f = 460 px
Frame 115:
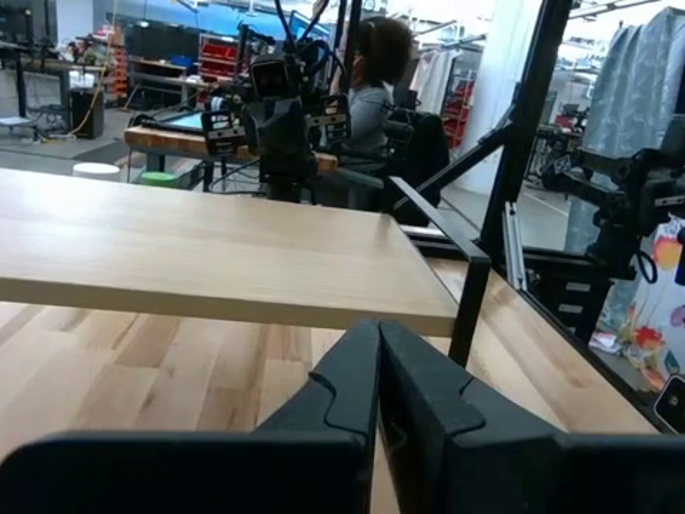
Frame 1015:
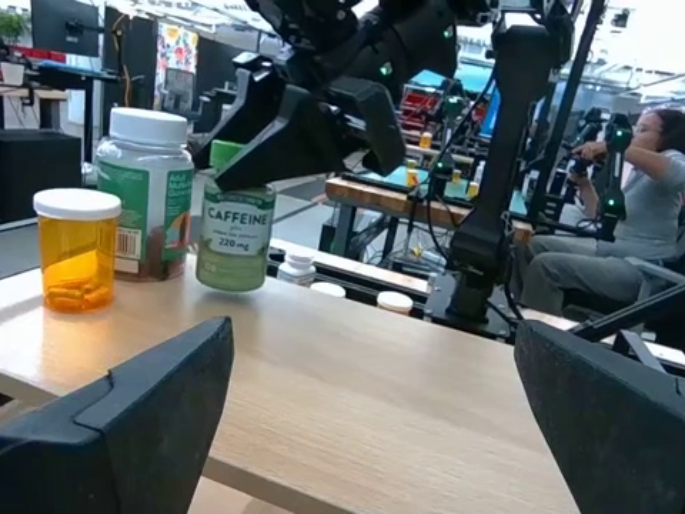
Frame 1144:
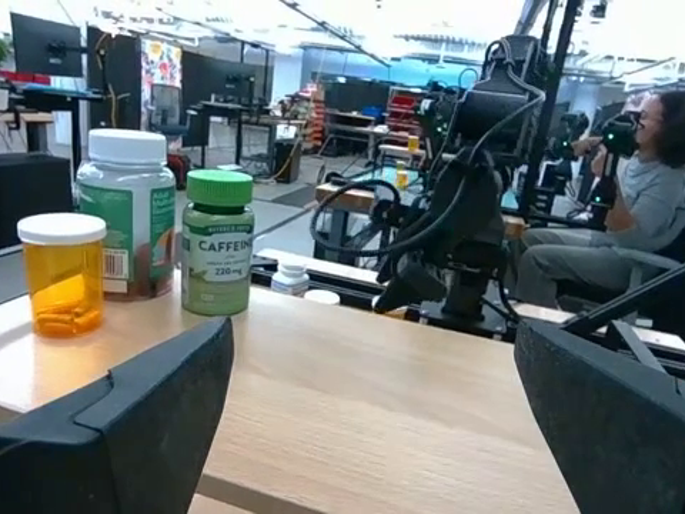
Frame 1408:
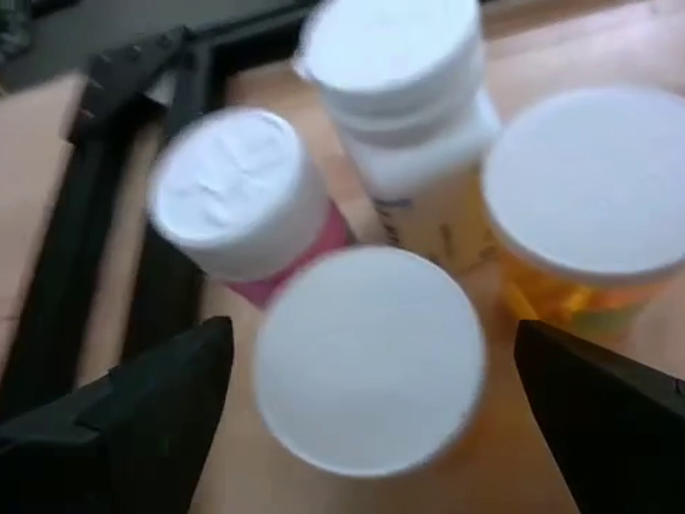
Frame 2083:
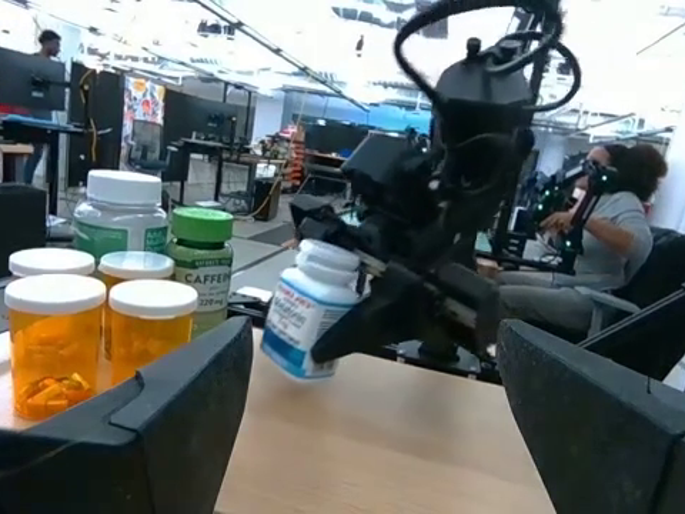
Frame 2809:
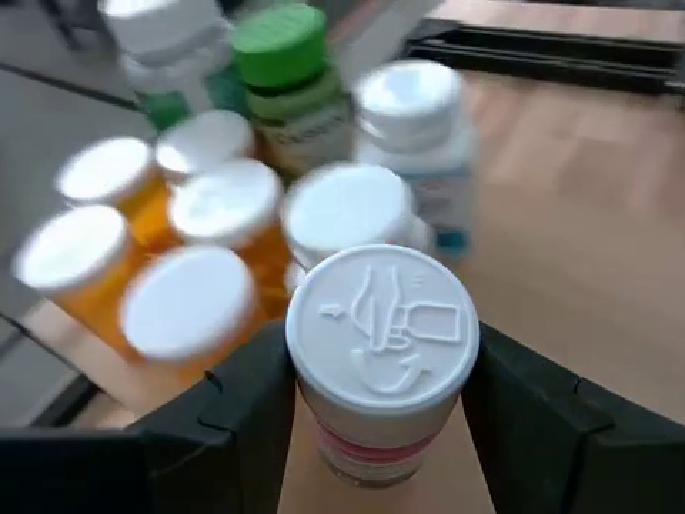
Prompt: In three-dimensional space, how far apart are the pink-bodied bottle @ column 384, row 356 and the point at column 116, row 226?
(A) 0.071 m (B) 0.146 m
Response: (B)

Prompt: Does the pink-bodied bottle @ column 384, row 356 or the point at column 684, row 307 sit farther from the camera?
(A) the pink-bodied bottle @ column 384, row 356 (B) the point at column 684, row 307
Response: (B)

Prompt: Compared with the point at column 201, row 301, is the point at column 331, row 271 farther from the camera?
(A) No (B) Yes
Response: (A)

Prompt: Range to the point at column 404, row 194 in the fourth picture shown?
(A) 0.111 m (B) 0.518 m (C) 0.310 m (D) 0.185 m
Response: (A)

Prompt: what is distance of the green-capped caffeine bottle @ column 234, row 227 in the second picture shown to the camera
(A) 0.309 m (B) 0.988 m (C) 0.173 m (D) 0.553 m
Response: (A)

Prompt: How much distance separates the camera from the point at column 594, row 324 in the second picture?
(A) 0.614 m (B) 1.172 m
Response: (A)

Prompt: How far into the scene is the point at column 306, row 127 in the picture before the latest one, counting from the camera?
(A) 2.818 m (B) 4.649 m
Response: (B)

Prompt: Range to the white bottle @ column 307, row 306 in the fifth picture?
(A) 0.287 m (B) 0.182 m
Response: (A)

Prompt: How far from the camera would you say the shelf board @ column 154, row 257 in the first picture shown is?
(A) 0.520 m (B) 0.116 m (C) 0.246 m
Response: (C)

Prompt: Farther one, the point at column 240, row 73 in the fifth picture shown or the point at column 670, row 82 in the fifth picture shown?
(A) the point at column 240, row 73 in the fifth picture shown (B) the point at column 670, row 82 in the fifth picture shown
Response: (A)

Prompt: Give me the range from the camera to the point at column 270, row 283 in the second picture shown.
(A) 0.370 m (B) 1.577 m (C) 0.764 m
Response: (A)

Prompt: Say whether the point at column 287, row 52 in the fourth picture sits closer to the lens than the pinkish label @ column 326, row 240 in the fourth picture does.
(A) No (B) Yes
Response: (A)

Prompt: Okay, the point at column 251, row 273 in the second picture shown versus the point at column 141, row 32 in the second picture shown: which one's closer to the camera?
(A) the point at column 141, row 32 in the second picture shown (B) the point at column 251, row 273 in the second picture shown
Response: (B)

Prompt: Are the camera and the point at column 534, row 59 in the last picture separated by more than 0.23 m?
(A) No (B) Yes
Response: (B)

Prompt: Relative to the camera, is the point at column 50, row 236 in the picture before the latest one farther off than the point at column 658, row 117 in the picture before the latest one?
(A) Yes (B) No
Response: (B)

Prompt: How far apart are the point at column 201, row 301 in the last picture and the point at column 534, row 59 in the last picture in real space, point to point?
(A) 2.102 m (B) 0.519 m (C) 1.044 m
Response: (B)

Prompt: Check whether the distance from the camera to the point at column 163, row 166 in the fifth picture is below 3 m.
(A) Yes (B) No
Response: (B)

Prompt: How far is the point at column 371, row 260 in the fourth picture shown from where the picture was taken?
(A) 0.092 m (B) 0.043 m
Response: (A)

